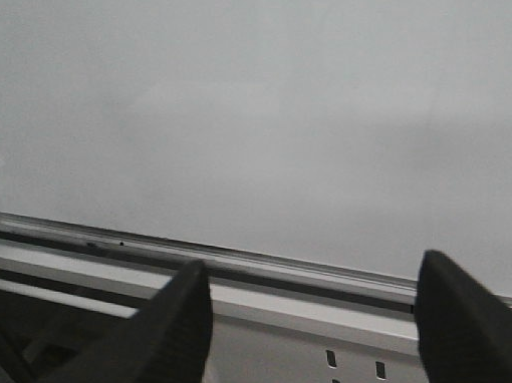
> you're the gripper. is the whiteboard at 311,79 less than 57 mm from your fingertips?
No.
